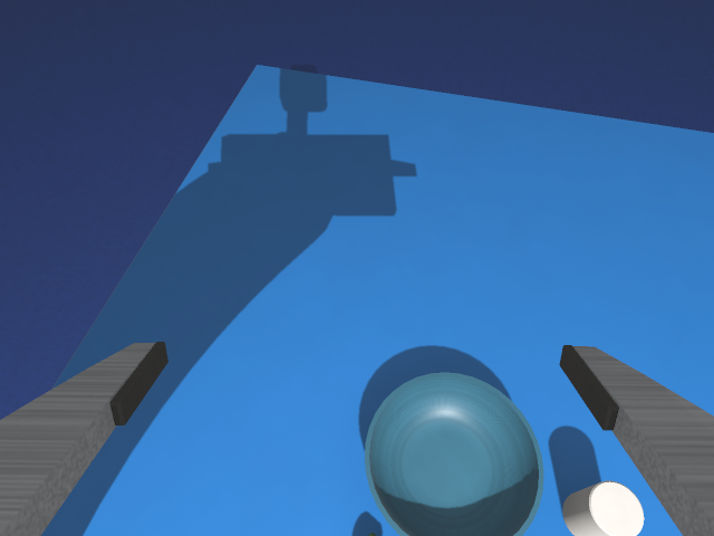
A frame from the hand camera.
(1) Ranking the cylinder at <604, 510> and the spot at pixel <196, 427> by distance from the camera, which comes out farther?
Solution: the spot at pixel <196, 427>
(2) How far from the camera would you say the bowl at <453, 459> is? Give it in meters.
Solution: 0.318 meters
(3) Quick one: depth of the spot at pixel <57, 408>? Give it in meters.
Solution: 0.078 meters
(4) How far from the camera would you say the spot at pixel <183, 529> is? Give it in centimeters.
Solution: 30.2 centimeters
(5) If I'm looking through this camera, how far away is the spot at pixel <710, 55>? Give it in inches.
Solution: 62.3 inches
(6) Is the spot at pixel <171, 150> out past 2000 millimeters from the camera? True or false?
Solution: false
